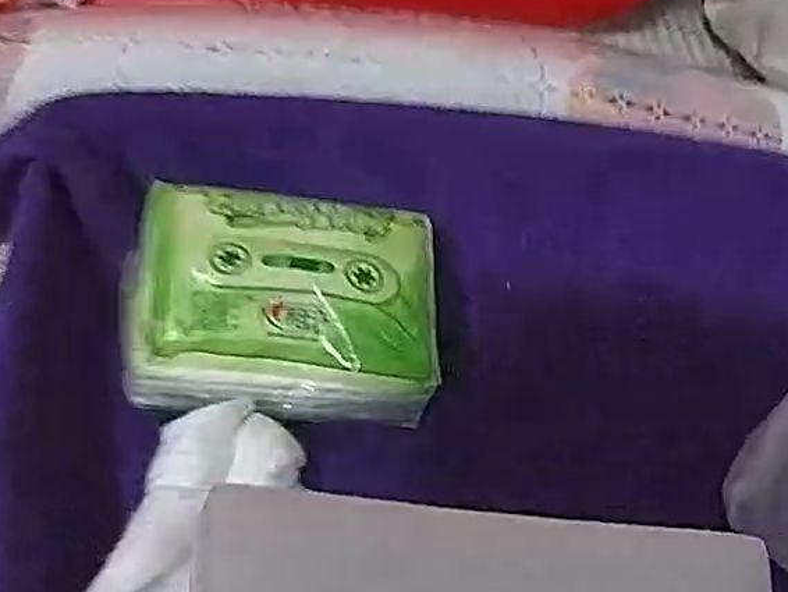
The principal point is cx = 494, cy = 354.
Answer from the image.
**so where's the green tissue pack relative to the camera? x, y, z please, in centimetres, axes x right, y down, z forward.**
(-4.7, -2.0, 19.4)

